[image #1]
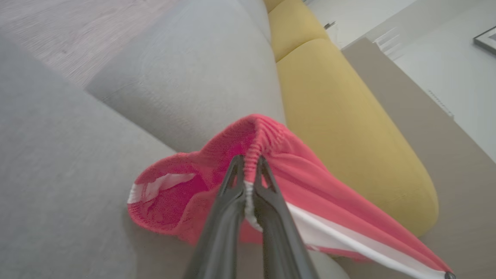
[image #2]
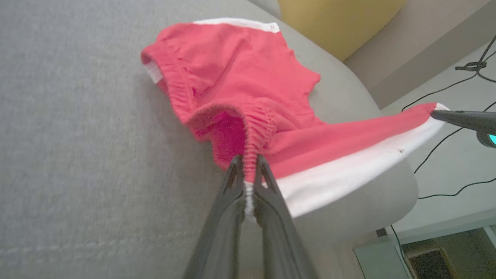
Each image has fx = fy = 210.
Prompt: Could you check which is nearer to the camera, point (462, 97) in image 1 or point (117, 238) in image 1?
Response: point (117, 238) in image 1

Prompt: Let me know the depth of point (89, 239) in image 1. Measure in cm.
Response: about 16.3 cm

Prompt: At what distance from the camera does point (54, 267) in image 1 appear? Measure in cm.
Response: about 13.8 cm

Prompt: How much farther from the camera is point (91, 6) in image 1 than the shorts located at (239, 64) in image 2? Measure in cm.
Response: 50.0 cm

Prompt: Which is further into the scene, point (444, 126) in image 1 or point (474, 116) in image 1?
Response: point (474, 116) in image 1

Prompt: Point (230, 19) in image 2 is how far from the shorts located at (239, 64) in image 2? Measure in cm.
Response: about 8.1 cm

